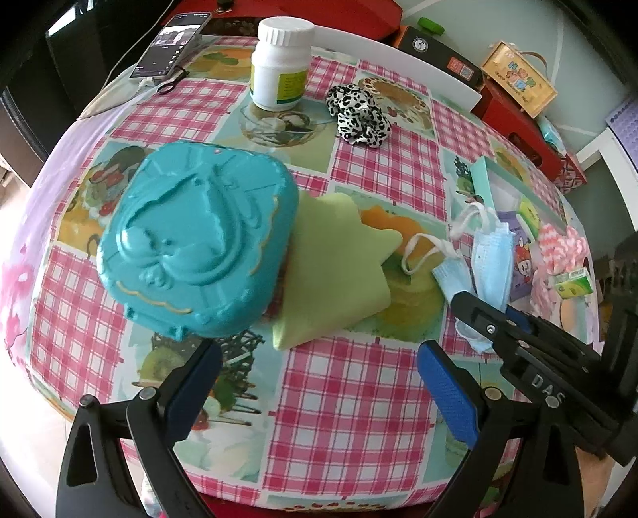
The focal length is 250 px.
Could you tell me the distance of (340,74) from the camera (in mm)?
254

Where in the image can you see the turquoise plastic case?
(195, 243)

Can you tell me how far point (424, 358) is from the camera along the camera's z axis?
102 millimetres

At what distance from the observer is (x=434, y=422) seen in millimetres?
157

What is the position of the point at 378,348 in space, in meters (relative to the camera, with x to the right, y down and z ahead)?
(0.044, 0.054, 0.169)

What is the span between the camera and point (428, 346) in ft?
0.329

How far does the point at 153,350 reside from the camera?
0.136 metres

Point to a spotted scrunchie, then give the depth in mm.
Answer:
[357, 114], 193 mm

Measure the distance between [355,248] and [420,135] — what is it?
8.24 inches

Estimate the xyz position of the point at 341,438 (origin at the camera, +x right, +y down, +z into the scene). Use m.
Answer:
(0.016, 0.114, 0.142)

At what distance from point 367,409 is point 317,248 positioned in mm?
117

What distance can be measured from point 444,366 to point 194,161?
13.4cm

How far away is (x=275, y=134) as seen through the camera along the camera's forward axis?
8.09 inches

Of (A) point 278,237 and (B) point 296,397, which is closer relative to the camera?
(A) point 278,237

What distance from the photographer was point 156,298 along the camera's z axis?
0.240 ft

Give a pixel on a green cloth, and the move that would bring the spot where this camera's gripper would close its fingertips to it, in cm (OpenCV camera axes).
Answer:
(339,275), offset (1.3, -3.4, 1.2)

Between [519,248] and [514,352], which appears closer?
[514,352]

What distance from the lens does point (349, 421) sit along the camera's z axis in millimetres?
148

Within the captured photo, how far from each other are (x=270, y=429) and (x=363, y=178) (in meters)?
0.214

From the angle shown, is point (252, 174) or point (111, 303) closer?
point (252, 174)

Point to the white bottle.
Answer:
(281,64)
